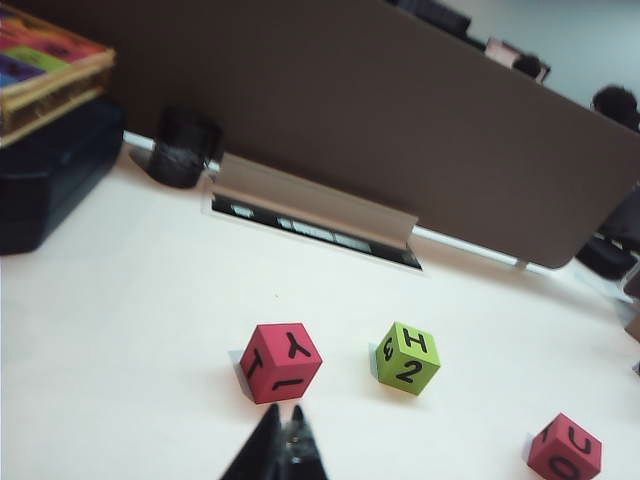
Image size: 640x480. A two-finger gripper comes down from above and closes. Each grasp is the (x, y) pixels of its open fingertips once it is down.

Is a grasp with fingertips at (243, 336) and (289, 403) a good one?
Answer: Yes

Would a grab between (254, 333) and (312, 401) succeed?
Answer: Yes

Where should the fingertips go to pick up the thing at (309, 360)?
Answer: [[248, 334], [303, 401]]

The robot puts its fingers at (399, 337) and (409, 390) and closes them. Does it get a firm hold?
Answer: Yes

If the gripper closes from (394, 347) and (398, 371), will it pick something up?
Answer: No

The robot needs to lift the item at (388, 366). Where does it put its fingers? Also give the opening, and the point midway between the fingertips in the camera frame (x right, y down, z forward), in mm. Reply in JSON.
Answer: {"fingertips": [[374, 342], [434, 382]], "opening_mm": 79, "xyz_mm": [86, 138, 519]}

